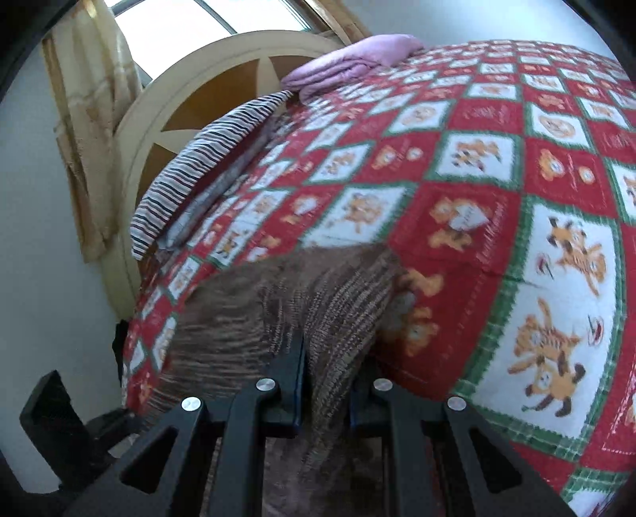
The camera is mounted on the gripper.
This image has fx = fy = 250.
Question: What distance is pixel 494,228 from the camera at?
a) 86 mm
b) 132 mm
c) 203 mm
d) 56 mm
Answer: b)

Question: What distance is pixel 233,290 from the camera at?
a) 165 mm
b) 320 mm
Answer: a)

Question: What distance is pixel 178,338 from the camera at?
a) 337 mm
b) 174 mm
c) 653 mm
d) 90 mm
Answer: b)

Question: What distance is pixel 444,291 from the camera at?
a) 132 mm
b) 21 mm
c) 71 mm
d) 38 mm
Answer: a)

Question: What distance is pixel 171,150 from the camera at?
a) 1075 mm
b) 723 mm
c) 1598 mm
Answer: b)

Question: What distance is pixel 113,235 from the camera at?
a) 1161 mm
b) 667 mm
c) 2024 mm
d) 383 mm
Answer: b)

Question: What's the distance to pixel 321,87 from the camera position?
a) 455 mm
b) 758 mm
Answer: b)

